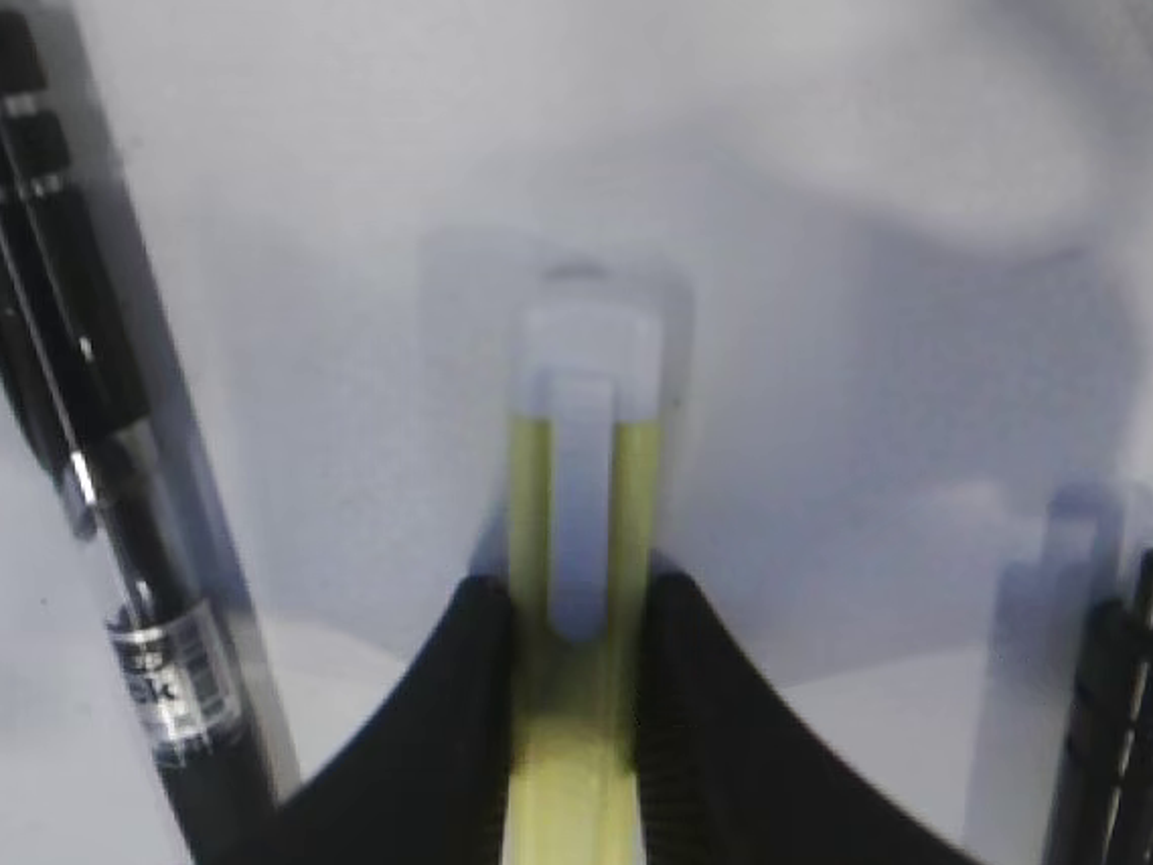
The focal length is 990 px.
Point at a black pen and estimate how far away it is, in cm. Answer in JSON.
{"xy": [11, 211], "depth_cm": 9.8}
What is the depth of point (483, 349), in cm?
10.8
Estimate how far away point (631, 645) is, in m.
0.12
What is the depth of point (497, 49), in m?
0.10
